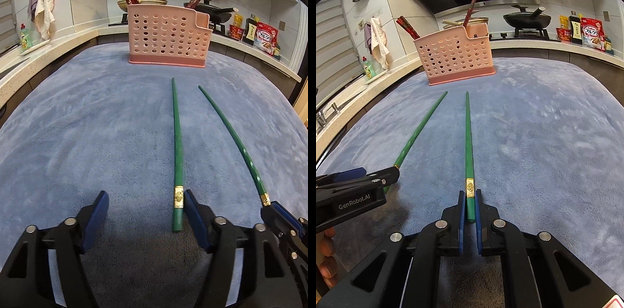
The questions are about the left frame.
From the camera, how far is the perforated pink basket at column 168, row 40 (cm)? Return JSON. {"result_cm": 23.6}
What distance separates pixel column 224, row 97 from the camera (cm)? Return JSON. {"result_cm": 22.3}
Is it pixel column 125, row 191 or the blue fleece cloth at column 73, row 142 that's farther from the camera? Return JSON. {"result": "blue fleece cloth at column 73, row 142"}
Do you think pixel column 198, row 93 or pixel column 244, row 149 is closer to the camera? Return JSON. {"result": "pixel column 244, row 149"}
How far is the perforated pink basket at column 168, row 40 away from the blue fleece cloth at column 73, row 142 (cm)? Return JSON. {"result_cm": 27.1}
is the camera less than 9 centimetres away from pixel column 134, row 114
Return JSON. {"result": false}
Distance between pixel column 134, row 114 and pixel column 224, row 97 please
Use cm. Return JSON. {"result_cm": 16.6}
